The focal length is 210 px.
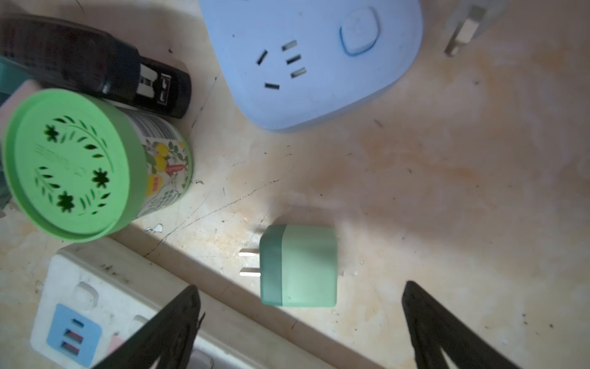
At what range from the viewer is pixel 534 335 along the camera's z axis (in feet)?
0.437

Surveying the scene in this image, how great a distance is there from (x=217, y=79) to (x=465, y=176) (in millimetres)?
167

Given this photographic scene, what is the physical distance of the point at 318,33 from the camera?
0.097m

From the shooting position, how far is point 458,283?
135 millimetres

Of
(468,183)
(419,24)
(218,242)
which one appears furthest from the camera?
(218,242)

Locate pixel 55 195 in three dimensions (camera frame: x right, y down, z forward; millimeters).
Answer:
(-121, 7, 102)

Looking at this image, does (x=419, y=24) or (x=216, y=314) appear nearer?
(x=419, y=24)

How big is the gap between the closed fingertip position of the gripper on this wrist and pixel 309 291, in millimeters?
28

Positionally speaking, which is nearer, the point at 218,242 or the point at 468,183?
the point at 468,183

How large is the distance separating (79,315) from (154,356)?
0.121 metres

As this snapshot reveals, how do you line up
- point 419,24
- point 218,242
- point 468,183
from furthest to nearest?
1. point 218,242
2. point 468,183
3. point 419,24

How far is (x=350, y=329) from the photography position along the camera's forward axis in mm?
147

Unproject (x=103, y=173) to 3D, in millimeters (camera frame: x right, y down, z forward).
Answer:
(-93, -3, 98)

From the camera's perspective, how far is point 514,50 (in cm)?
11.5

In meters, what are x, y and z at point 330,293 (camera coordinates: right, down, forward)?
(0.018, 0.061, 0.119)

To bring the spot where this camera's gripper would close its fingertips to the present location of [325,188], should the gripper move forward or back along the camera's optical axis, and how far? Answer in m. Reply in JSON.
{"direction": "forward", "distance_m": 0.042}

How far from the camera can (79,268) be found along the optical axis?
0.425ft

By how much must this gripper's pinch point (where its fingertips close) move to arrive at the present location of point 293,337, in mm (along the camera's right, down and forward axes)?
(-3, 60, 59)

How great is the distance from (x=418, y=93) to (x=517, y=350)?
171 mm

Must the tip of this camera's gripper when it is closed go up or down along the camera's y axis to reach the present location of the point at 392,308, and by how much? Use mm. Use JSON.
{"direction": "down", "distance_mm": 32}

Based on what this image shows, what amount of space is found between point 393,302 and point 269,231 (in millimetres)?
97

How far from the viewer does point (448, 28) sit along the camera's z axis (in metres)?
0.117

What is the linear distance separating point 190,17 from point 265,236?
0.139m

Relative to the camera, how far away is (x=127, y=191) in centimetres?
9.5

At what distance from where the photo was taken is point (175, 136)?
0.430ft

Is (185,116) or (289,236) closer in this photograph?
(289,236)

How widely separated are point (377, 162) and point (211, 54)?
0.125 m
